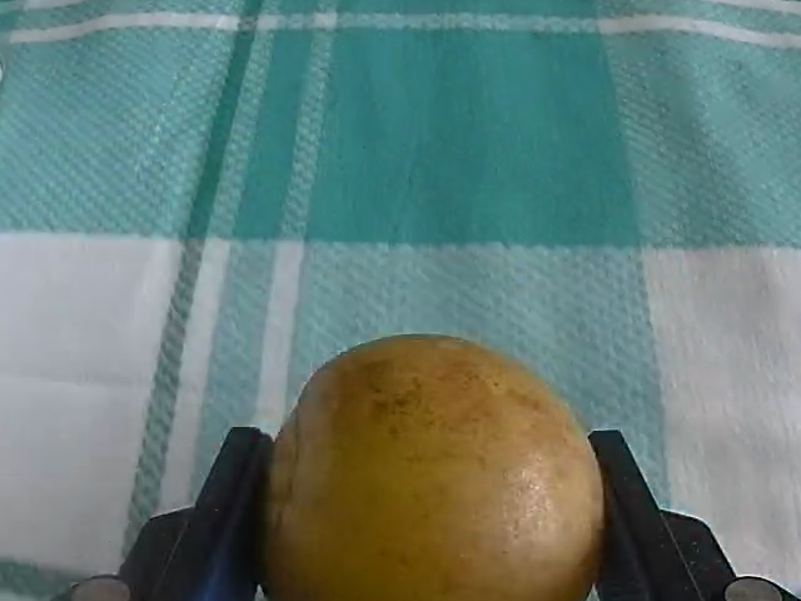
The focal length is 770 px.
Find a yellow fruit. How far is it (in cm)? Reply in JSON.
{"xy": [433, 507], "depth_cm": 8.6}
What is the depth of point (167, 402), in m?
0.144
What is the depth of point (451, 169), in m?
0.176
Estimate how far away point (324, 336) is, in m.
0.152
